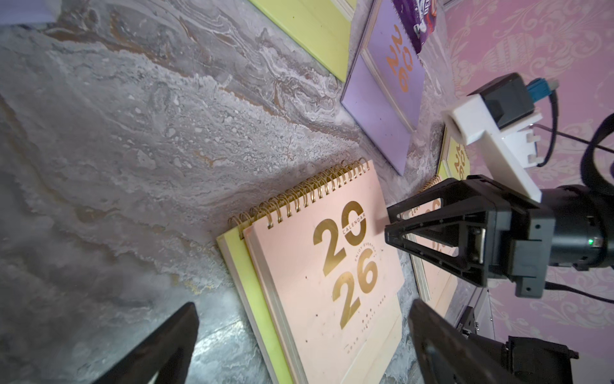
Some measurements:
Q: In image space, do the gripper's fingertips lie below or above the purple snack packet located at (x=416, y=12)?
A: The gripper's fingertips appear below the purple snack packet located at (x=416, y=12) in the picture.
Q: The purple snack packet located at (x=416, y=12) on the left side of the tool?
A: nope
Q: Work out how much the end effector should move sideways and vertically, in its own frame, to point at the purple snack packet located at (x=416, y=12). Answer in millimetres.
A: Move the gripper 182 mm right and 169 mm up.
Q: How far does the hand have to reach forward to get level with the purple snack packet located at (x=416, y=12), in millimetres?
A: About 367 mm, forward only.
